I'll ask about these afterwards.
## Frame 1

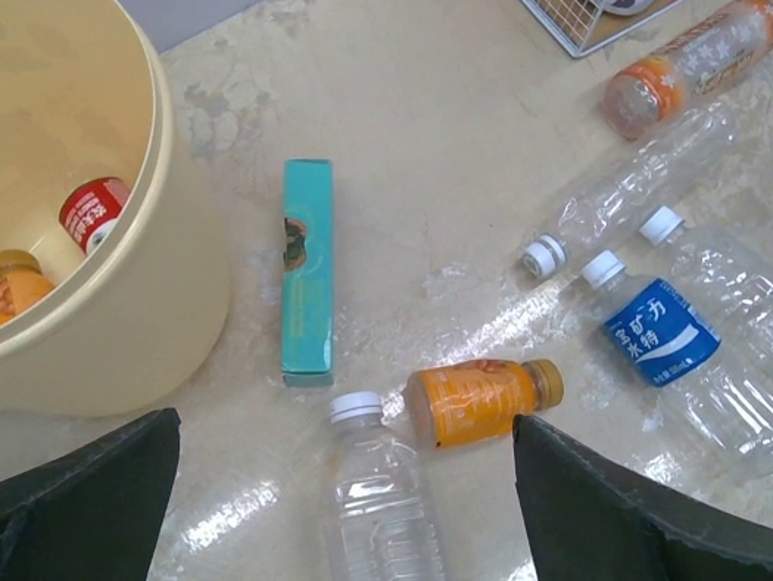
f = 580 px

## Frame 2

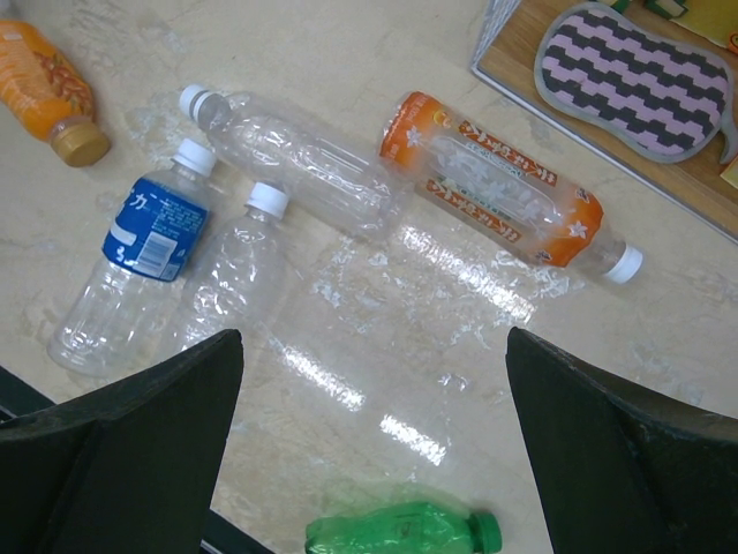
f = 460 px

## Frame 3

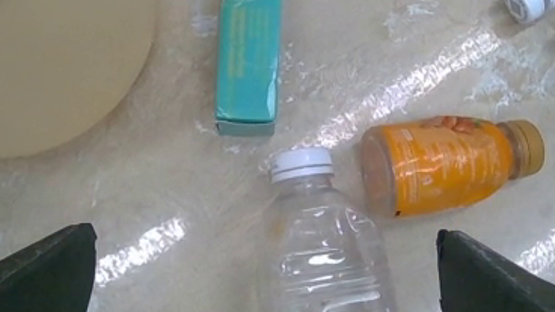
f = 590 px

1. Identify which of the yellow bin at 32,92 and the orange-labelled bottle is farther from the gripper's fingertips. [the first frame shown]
The yellow bin.
